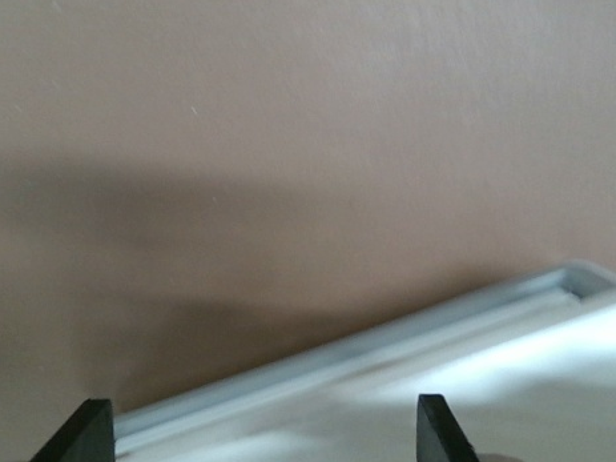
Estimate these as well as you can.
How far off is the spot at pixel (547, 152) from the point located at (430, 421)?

Around 0.181 metres

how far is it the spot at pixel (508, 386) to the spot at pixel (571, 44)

Around 0.165 metres

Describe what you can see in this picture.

A plain brownish surface with soft shadows fills most of the view, with a pale, shiny object with a raised grey edge at the lower right and two dark gripper tips at the bottom.

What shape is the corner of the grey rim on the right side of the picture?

The corner is rounded.

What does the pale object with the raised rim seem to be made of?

Possibly plastic or painted metal

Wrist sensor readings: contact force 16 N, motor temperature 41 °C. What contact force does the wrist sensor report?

The wrist sensor reports a contact force of 16 N.

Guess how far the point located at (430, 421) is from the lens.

Around 0.135 metres

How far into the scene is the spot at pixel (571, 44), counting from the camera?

Around 0.248 metres

